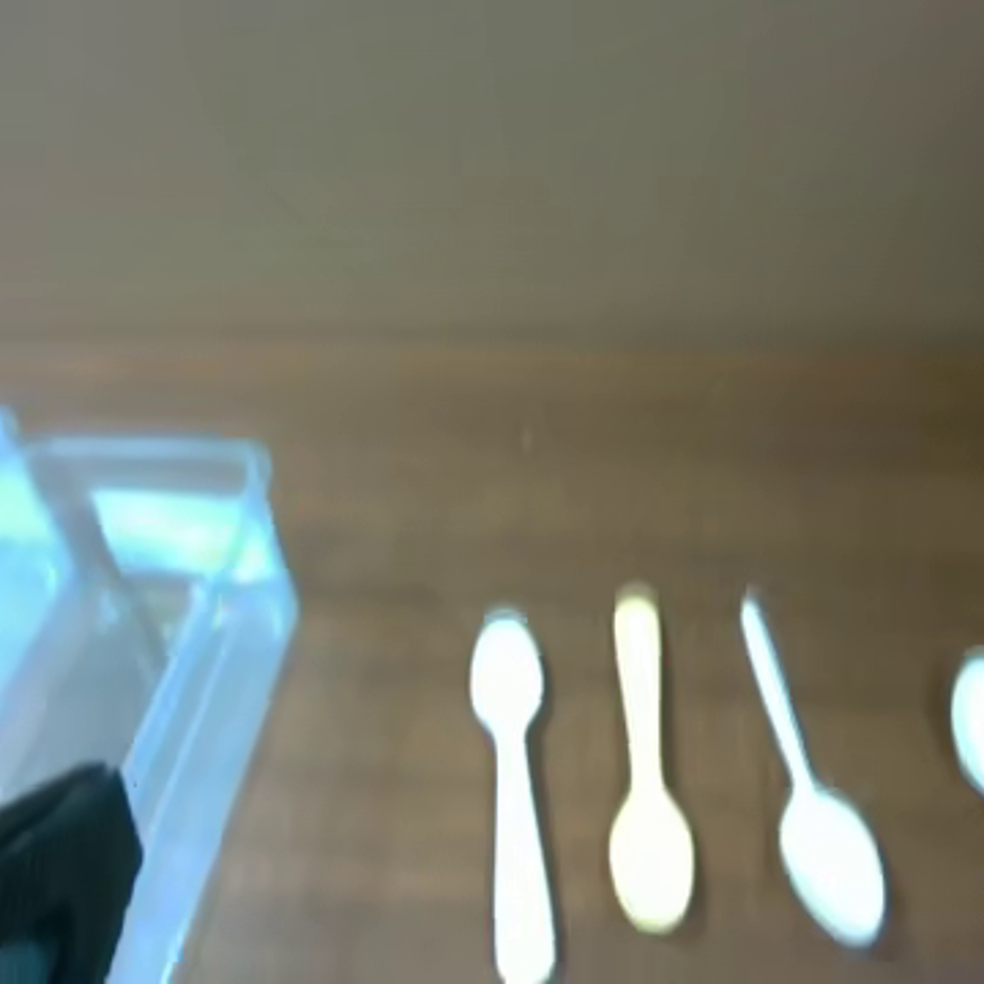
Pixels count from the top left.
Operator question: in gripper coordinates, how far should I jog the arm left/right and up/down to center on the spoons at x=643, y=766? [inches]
Right by 1.3 in, down by 8.0 in.
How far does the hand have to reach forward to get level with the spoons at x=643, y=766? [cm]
Approximately 23.5 cm.
